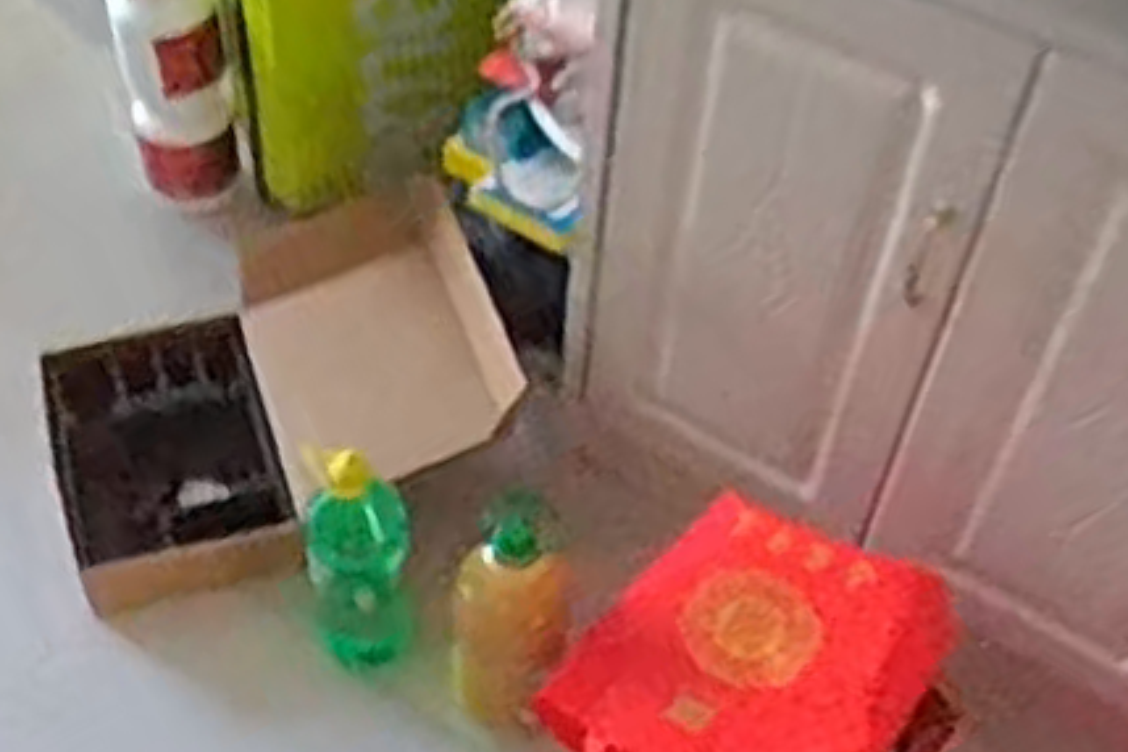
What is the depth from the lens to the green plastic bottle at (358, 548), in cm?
162.6
